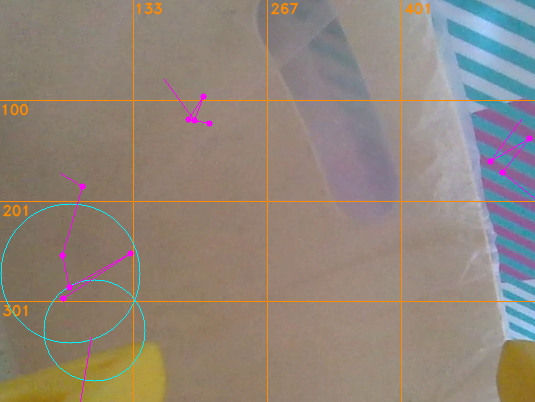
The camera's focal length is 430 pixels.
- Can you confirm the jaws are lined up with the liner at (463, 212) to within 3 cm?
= No
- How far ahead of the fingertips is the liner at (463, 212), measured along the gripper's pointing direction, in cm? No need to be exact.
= 10
